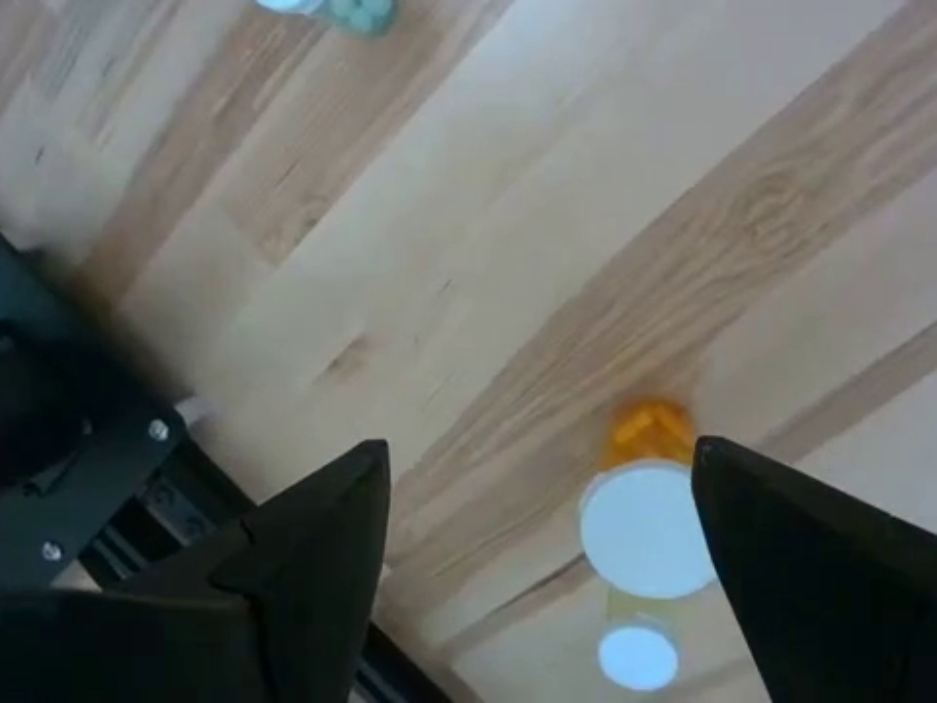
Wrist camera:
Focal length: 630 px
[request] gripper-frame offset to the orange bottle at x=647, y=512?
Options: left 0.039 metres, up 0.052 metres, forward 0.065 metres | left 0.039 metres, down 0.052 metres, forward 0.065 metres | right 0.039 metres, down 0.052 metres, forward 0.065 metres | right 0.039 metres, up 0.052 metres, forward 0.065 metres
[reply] right 0.039 metres, down 0.052 metres, forward 0.065 metres
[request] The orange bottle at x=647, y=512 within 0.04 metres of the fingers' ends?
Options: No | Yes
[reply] No
